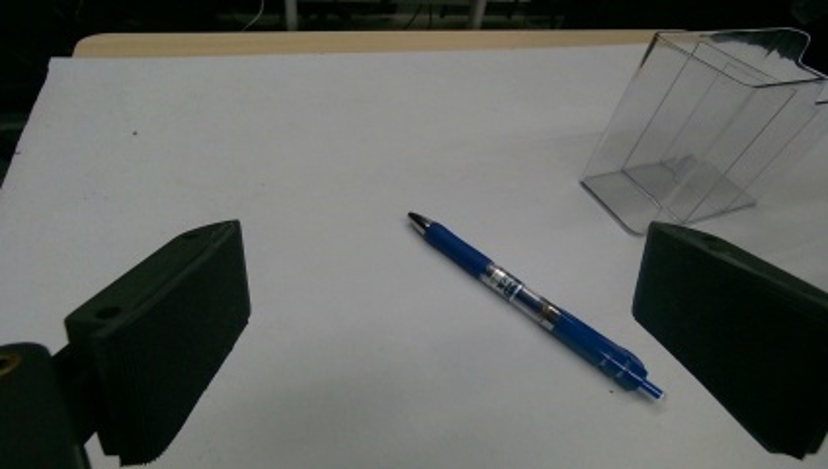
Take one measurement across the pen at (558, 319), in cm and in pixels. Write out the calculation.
True size ≈ 14.8 cm
Endpoints: (417, 213), (660, 396)
Size in pixels = √((660 - 417)² + (396 - 213)²) = 304 px
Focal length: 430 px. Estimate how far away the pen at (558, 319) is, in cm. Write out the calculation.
Depth = focal length · true size / size in pixels = 430 · 14.8 / 304 = 20.9 cm
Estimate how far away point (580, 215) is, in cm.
27.3
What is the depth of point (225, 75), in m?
0.33
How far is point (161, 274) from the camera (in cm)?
7.0
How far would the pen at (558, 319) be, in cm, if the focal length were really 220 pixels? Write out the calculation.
Depth = focal length · true size / size in pixels = 220 · 14.8 / 304 = 10.7 cm
